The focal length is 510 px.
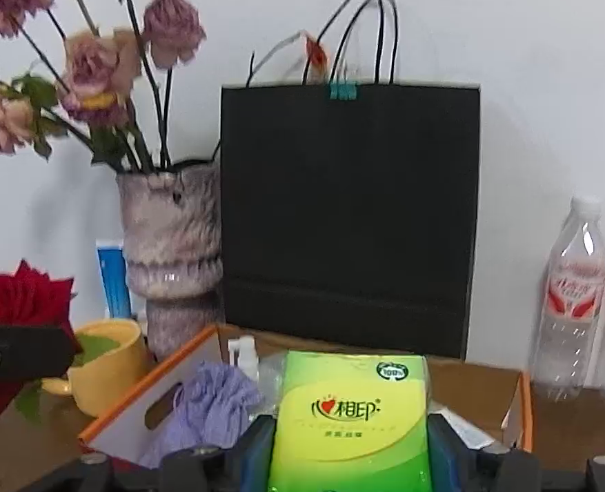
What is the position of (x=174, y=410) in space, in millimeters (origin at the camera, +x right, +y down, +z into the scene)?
(-127, 157, 474)

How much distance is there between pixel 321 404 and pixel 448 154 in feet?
1.067

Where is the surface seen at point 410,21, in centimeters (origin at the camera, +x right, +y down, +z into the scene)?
(11.0, -24.7, 51.1)

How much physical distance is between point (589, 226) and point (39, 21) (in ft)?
2.760

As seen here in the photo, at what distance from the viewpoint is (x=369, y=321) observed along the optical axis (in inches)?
19.10

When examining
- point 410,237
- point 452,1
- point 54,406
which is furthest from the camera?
point 54,406

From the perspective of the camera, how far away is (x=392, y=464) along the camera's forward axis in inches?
4.78

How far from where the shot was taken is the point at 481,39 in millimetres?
487

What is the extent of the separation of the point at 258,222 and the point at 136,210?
0.152 m

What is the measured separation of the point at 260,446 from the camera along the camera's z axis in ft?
0.379

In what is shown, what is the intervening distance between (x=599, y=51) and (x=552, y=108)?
84mm

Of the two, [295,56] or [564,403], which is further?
[295,56]

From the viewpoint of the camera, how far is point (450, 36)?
0.498 metres

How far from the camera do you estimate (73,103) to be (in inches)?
17.49

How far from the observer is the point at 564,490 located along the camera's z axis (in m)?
0.079

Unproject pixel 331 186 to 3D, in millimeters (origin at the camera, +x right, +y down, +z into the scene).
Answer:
(26, -55, 470)

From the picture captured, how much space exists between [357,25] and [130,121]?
26.3 cm

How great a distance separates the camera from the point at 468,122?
404mm

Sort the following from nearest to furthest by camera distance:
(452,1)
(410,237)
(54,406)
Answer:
(410,237) < (452,1) < (54,406)

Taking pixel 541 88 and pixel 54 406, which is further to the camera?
pixel 54 406

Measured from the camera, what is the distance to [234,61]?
60.0 centimetres

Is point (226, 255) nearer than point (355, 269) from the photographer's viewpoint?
No

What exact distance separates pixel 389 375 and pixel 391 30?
469 mm
